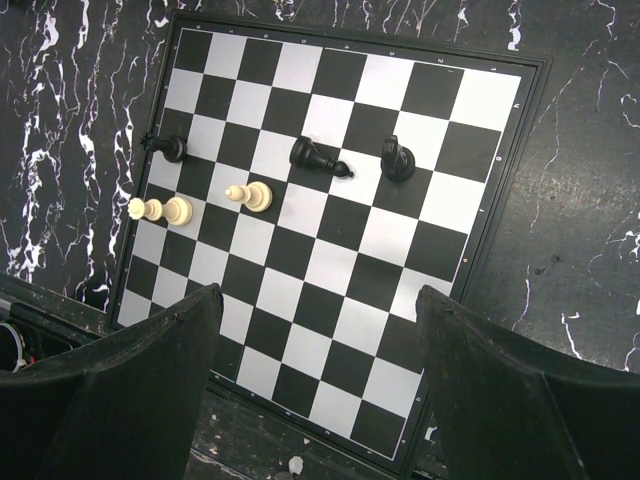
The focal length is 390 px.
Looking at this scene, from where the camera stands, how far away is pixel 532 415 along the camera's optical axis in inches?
2.64

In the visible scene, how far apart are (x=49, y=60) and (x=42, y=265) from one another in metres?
0.23

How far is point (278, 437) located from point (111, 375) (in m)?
0.32

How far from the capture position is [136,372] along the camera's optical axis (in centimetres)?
8.2

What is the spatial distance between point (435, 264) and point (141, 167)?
28.1 centimetres

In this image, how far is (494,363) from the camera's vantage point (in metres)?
0.08

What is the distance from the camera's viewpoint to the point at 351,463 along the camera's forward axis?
32.5cm

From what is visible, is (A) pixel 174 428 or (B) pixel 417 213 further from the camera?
(B) pixel 417 213

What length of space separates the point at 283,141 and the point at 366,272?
123 millimetres

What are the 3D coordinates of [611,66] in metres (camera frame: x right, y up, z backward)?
(0.189, 0.115, -0.251)

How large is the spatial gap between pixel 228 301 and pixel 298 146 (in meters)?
0.15

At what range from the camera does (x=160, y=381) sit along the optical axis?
93mm

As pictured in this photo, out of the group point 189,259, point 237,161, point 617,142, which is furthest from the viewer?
point 189,259

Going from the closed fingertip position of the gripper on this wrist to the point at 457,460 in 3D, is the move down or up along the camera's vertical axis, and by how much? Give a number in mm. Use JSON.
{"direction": "down", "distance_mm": 38}

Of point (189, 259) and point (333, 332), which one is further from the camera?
point (189, 259)

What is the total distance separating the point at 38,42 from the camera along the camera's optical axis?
44.7 cm

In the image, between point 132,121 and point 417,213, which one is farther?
point 132,121

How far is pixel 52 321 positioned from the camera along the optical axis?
453 mm

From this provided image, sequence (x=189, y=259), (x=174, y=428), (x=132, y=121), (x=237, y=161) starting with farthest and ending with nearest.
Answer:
(x=132, y=121) → (x=189, y=259) → (x=237, y=161) → (x=174, y=428)

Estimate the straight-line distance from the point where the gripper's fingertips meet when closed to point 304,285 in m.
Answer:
0.16

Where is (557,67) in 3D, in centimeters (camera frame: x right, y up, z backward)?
(16.0, 11.9, -26.2)

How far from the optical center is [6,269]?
1.578 feet

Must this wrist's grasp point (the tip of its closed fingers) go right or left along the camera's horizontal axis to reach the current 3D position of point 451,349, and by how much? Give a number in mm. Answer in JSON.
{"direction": "right", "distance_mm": 38}

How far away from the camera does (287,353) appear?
0.32 meters

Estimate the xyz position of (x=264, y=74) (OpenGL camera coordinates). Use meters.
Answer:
(-0.046, 0.139, -0.320)

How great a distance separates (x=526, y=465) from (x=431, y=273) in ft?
0.70

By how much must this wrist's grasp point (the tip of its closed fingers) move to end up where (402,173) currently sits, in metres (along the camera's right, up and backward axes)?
(0.058, 0.068, -0.120)
